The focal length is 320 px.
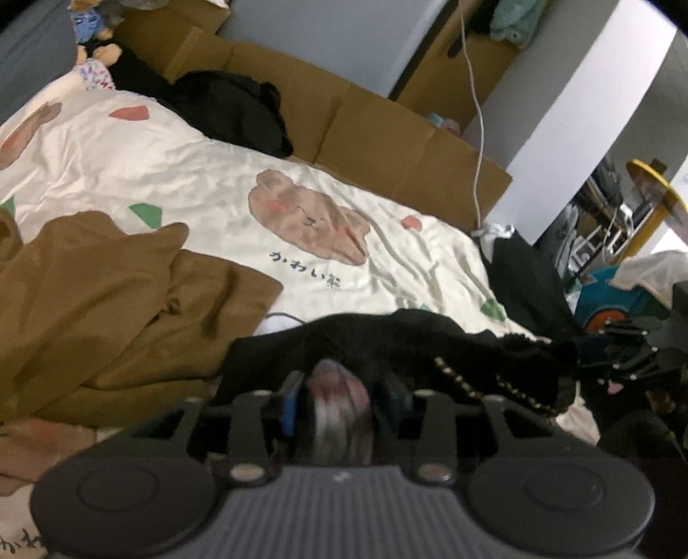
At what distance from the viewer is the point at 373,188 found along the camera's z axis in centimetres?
74.5

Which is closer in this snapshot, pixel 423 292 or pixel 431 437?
pixel 431 437

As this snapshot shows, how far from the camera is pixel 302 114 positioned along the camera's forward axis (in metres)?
0.643

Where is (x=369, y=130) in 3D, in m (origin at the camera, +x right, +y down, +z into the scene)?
(0.067, -0.373, 0.656)

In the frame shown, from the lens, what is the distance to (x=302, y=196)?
1.731 ft

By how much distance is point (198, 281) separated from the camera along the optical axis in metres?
0.307

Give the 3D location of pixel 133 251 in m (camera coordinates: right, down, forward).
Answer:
(-0.165, -0.038, 0.223)

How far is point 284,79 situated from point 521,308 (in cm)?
70.2

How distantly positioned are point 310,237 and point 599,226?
1158 mm

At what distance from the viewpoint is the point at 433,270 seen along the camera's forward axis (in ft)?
1.835

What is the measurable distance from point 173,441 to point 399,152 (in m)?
0.737

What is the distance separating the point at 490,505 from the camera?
47 millimetres

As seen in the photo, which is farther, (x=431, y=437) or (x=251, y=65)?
(x=251, y=65)

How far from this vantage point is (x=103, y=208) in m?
0.315

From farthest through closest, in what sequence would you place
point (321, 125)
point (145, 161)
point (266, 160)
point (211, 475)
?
point (321, 125) > point (266, 160) > point (145, 161) > point (211, 475)

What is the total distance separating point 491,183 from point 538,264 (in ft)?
0.766

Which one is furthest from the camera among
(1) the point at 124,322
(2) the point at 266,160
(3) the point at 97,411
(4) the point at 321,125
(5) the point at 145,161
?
(4) the point at 321,125

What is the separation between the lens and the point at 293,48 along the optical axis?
1.855 feet

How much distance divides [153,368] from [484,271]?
2.169 feet

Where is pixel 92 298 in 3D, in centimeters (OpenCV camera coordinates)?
(-17.2, 0.0, 18.0)

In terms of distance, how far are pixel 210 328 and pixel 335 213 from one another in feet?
1.076

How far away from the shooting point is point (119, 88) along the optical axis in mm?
477
